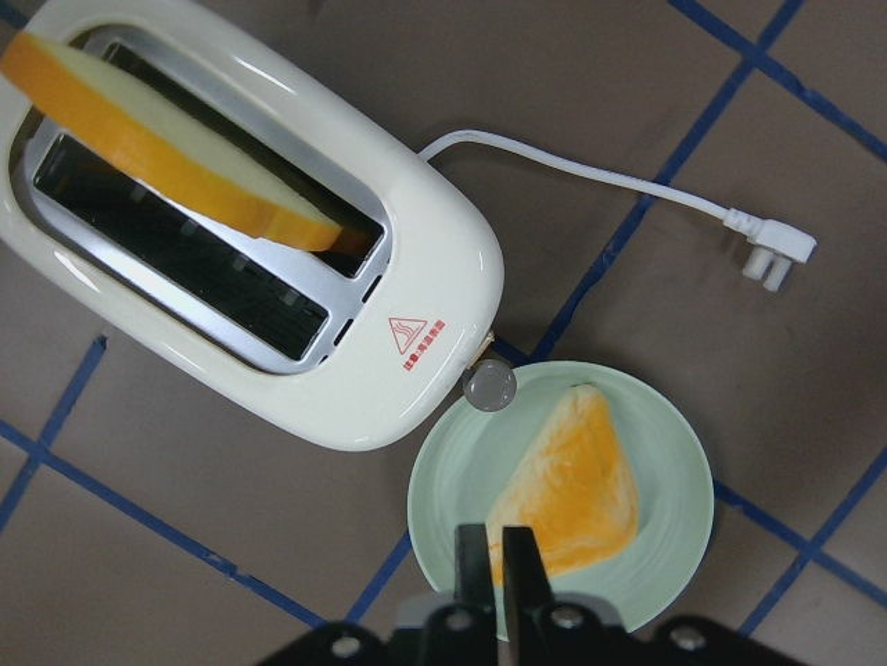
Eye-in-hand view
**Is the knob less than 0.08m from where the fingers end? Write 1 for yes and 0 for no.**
0

